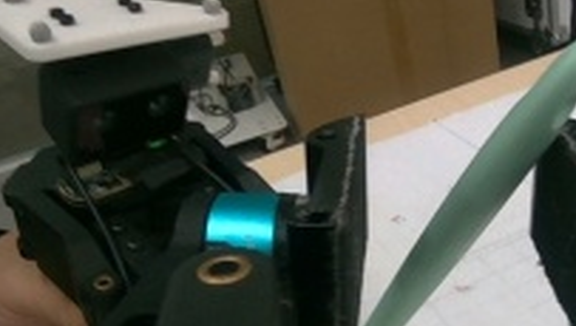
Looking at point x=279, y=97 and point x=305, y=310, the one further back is point x=279, y=97.
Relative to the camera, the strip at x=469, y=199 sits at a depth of 9 cm.
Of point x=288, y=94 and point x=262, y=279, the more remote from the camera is point x=288, y=94.
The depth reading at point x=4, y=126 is 244 cm.
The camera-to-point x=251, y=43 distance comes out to 252 cm.
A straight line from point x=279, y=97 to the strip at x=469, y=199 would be 217 cm long.
